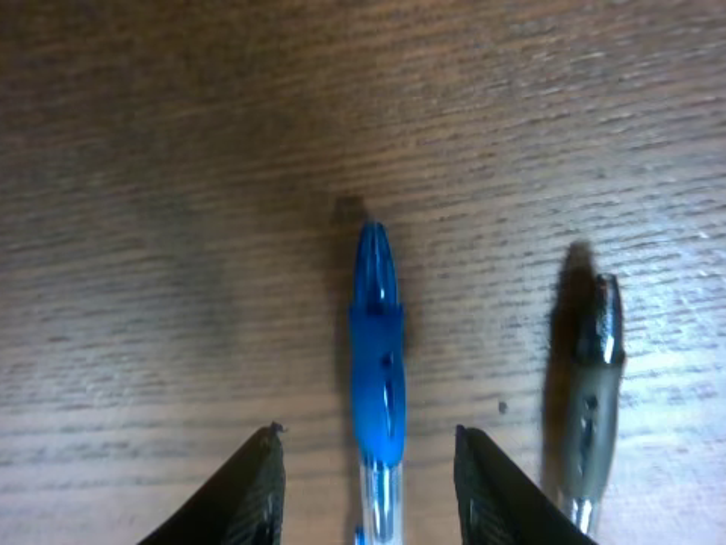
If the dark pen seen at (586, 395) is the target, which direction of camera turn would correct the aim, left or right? right
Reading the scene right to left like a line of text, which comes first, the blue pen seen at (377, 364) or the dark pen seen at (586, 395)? the dark pen
